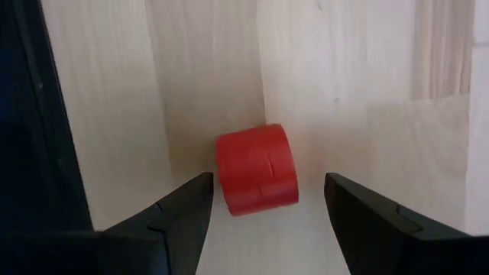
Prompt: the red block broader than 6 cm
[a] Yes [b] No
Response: b

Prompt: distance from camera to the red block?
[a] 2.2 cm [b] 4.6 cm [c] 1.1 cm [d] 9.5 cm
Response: d

